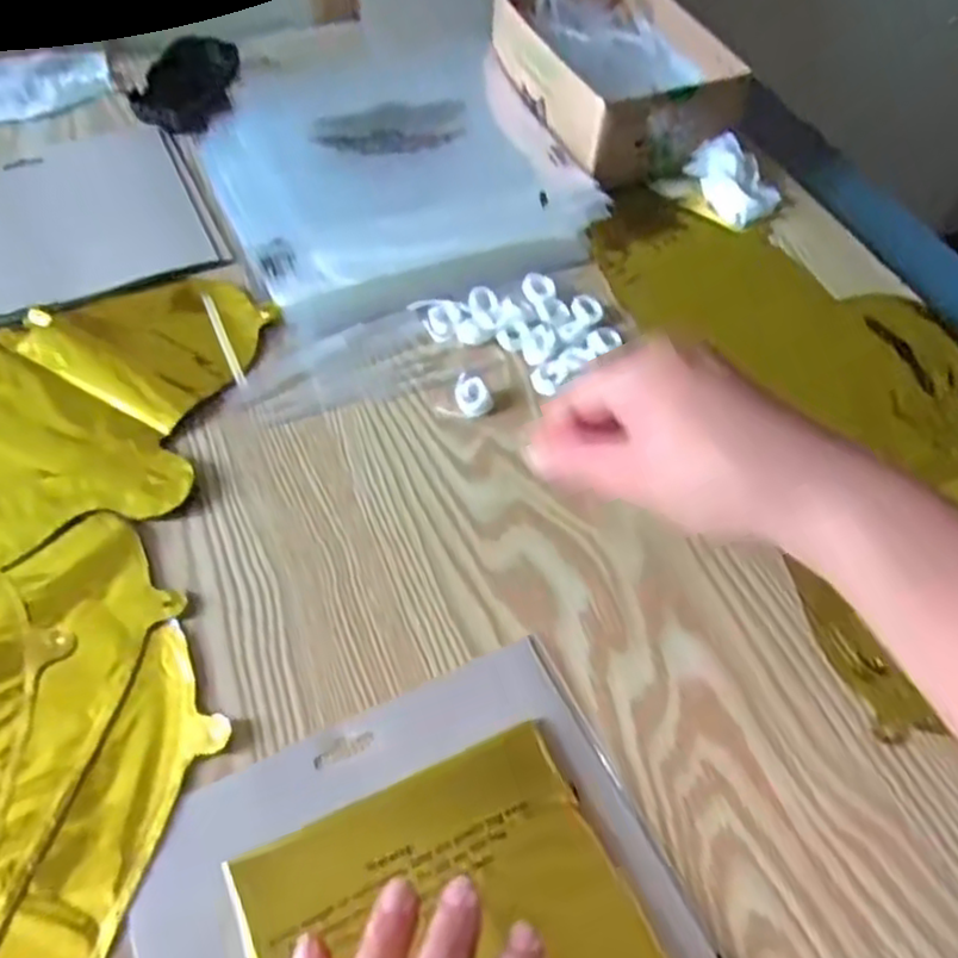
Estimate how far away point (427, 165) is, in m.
0.552
